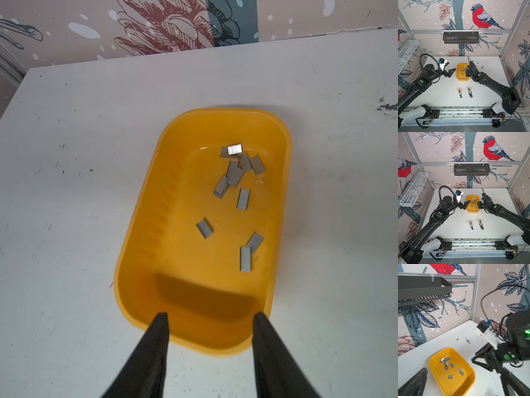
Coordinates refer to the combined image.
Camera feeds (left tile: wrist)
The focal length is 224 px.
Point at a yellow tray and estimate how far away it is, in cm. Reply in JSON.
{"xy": [164, 213], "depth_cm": 30.6}
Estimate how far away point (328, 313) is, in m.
0.234
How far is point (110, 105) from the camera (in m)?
0.440
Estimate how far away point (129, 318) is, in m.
0.217
